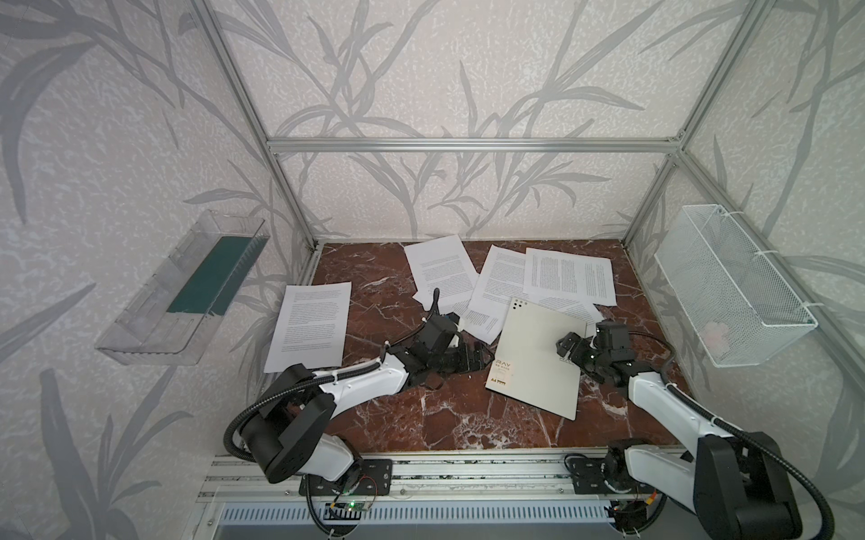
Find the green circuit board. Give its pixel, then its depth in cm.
(352, 506), 72.0 cm
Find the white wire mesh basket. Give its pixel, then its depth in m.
(731, 310), 0.800 m
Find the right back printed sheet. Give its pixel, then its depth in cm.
(589, 279), 113.8 cm
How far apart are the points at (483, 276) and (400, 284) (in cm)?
28.5
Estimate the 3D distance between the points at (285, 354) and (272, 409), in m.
0.559
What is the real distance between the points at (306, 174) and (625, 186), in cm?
104.4
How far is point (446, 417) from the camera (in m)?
0.848
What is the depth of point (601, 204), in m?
1.166
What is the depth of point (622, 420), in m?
0.844
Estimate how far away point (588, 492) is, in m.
0.737
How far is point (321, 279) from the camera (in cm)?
113.7
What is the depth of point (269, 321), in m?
1.014
